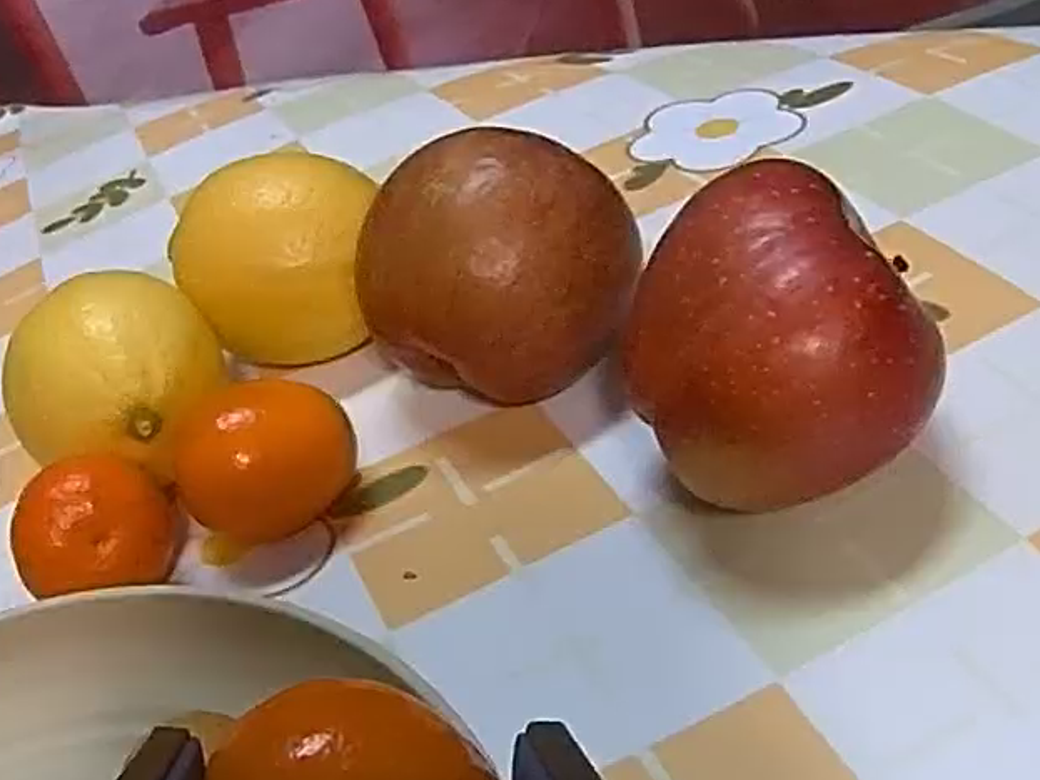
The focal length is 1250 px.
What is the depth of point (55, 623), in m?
0.247
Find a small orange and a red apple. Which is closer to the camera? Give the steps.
Small orange: at (262, 455), depth ≈ 27.0 cm
Red apple: at (782, 358), depth ≈ 20.3 cm
Compare the depths: 20.3 < 27.0
Answer: red apple
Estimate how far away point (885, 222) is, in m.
0.301
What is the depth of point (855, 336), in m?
0.199
